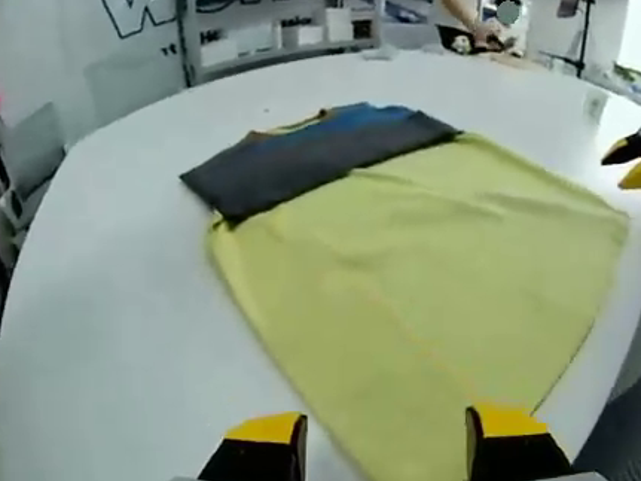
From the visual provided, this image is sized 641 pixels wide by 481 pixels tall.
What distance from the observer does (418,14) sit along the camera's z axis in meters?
2.946

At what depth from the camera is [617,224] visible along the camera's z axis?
0.221 m

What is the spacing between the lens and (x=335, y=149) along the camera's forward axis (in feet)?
1.158

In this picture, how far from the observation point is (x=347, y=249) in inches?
8.97

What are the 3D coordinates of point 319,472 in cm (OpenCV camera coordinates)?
(-0.6, 10.7, 11.9)

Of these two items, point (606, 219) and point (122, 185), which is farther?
point (122, 185)

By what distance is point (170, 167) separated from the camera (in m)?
0.399

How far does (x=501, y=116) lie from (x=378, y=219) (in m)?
0.397

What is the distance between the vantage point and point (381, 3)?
2066mm

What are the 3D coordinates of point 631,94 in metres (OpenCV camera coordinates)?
(2.831, -1.562, 1.662)

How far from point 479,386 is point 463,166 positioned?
0.252 m

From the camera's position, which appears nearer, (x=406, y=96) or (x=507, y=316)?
(x=507, y=316)

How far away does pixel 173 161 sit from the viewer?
16.37 inches

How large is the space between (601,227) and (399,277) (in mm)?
226

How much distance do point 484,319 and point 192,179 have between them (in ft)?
1.057

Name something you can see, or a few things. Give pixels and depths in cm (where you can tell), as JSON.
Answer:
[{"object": "white table", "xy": [112, 313]}, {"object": "yellow template cloth", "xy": [409, 268], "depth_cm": 20.8}, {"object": "folded garment", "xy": [313, 155], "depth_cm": 34.3}]

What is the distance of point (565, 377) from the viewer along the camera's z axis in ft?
0.423

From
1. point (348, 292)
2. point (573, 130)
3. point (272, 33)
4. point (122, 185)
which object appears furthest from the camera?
point (272, 33)
